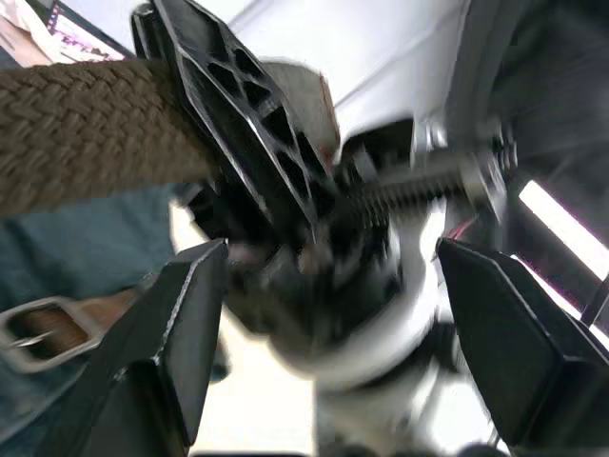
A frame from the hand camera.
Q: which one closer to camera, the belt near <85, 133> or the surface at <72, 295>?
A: the belt near <85, 133>
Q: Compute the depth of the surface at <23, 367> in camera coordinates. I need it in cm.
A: around 19.8 centimeters
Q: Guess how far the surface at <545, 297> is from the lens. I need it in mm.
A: around 68 millimeters
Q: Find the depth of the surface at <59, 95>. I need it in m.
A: around 0.075 meters
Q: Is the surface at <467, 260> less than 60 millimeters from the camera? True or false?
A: false
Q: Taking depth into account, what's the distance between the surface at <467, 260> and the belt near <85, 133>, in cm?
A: around 8.7 centimeters
